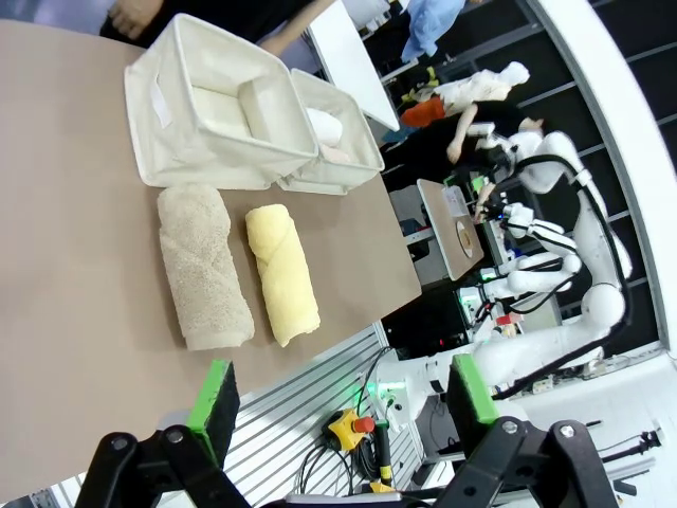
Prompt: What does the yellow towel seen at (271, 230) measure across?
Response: ~2.9in

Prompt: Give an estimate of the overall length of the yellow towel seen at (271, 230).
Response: ~8.0in

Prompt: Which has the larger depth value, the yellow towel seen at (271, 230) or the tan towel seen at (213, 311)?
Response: the yellow towel

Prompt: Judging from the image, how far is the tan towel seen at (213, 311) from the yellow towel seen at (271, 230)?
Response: ~7.8in

